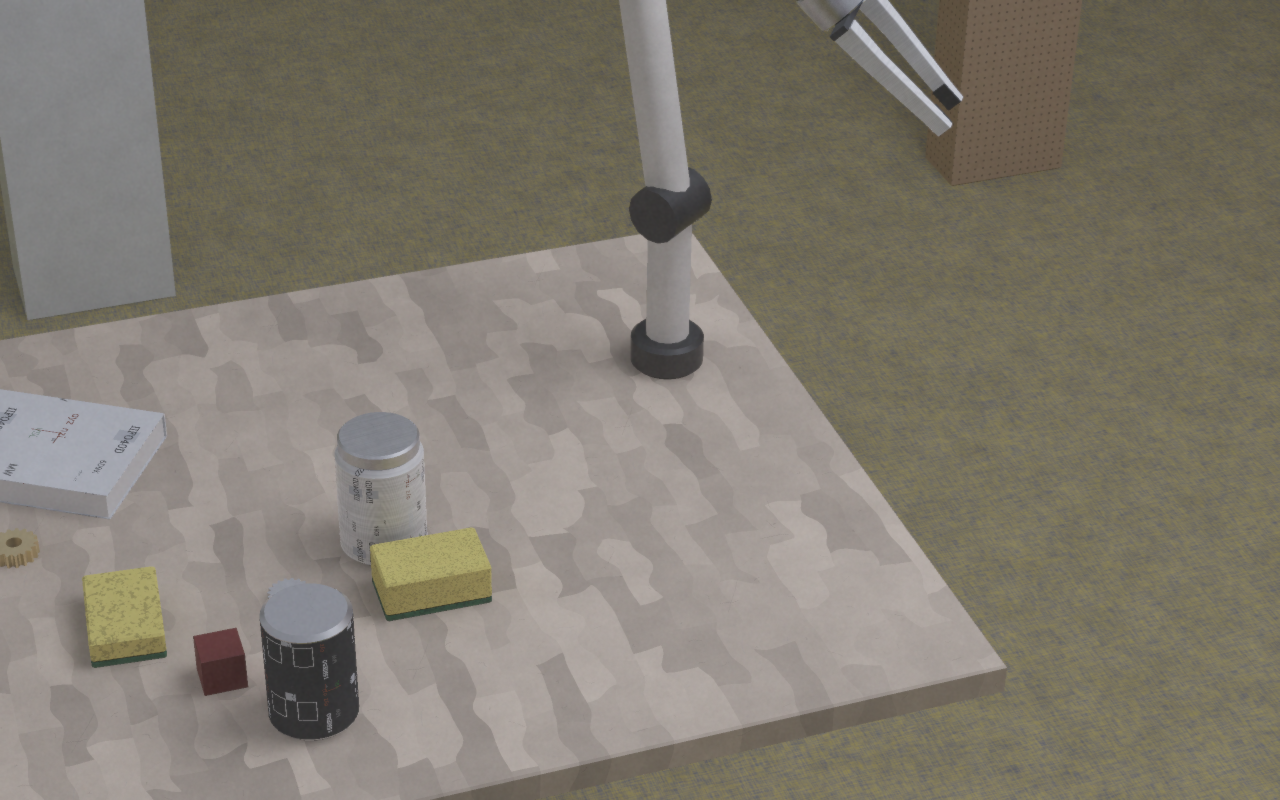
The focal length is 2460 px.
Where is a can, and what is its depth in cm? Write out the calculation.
Location: (310, 661)
Endpoints: (303, 584), (317, 739)
Size in the image = sqrt((317 - 303)^2 + (739 - 584)^2) = 156 px
Real size ≈ 12.6 cm
Distance from the camera = focal length * real size / size in the image = 2460 * 12.6 / 156 = 198.7 cm
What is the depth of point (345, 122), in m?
4.42
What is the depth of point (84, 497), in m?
2.23
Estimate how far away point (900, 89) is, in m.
2.08
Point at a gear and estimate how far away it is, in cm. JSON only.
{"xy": [18, 548], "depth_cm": 217.4}
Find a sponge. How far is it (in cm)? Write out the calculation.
Location: (123, 617)
Endpoints: (86, 622), (161, 611)
Size in the image = sqrt((161 - 86)^2 + (622 - 611)^2) = 76 px
Real size ≈ 6.3 cm
Distance from the camera = focal length * real size / size in the image = 2460 * 6.3 / 76 = 203.9 cm
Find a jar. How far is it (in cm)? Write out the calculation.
Location: (379, 482)
Endpoints: (376, 412), (384, 542)
Size in the image = sqrt((384 - 376)^2 + (542 - 412)^2) = 130 px
Real size ≈ 11.5 cm
Distance from the camera = focal length * real size / size in the image = 2460 * 11.5 / 130 = 217.6 cm
